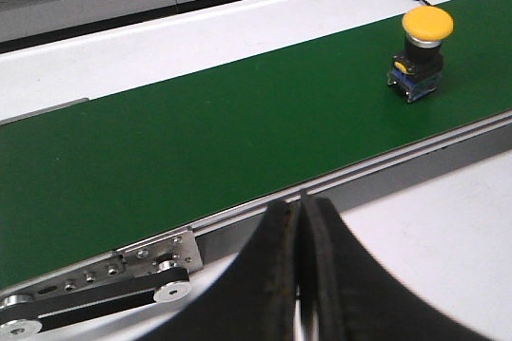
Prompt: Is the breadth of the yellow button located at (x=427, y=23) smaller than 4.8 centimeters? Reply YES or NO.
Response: YES

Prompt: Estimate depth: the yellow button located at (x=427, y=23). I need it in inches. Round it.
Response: Roughly 14 inches from the viewpoint.

